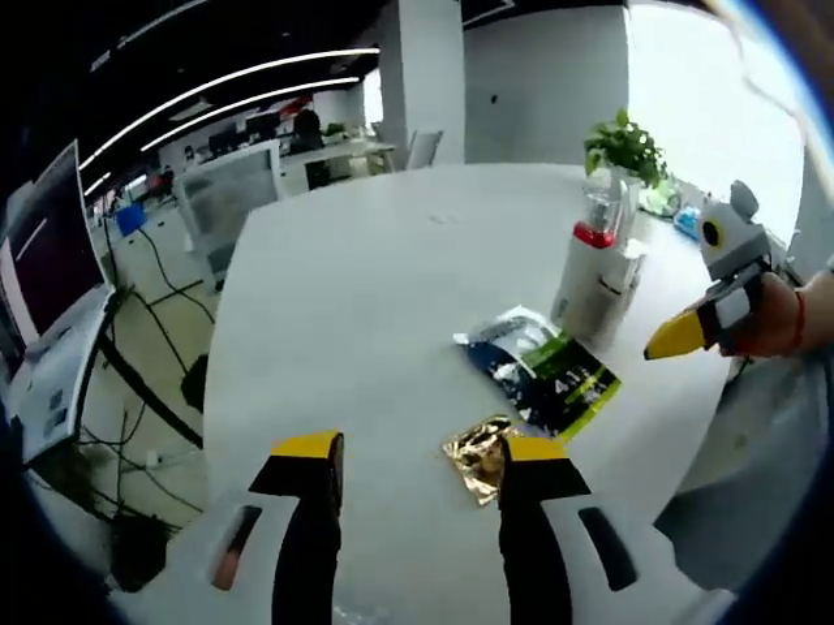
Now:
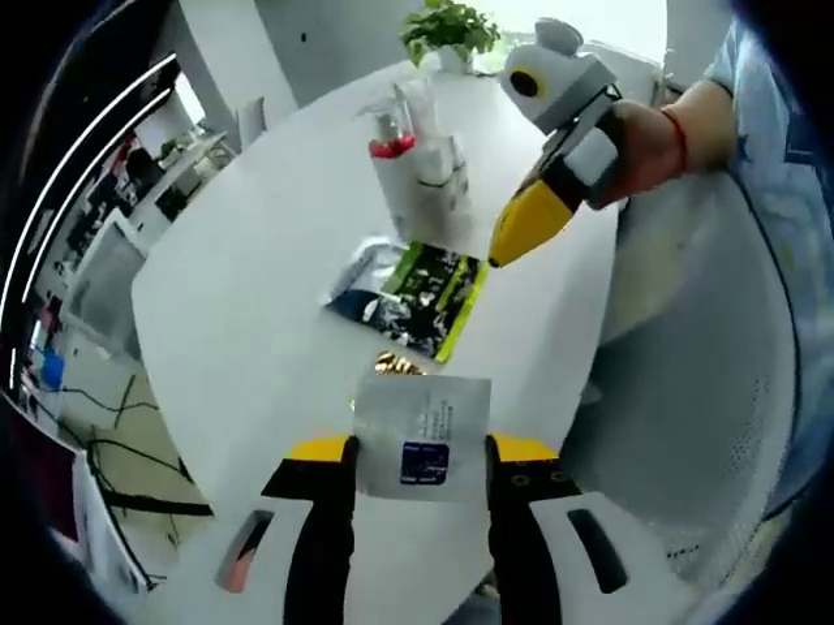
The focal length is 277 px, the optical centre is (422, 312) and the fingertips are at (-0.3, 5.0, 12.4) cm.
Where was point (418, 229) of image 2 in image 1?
[575, 322]
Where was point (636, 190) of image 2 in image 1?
[753, 353]
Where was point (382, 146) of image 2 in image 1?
[587, 231]
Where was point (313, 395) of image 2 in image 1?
[402, 418]
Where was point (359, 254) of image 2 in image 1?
[507, 317]
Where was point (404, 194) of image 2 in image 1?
[581, 284]
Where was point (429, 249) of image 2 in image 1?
[575, 345]
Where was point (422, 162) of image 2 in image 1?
[612, 264]
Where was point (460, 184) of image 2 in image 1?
[627, 301]
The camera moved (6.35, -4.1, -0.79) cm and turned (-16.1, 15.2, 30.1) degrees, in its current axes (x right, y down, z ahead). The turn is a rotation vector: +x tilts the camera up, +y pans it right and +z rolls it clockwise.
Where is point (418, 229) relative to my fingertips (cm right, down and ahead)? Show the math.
Same point in image 1: (575, 322)
Lens distortion: too large to triangulate
Estimated depth ≈ 29.4 cm
Right of the camera ≈ -0.3 cm
Down from the camera ≈ -9.1 cm
From the fingertips = (right, down, depth) - fingertips = (-0.3, -9.1, 29.4) - (-0.3, 5.0, 12.4) = (0.0, -14.1, 17.0) cm
Would closing now pinch that exact spot? no
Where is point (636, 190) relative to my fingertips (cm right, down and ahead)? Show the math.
Same point in image 1: (753, 353)
Lens distortion: too large to triangulate
Estimated depth ≈ 16.0 cm
Right of the camera ≈ 17.7 cm
Down from the camera ≈ -10.1 cm
From the fingertips = (right, down, depth) - fingertips = (17.7, -10.1, 16.0) - (-0.3, 5.0, 12.4) = (18.0, -15.1, 3.6) cm
Would closing now pinch that exact spot? no
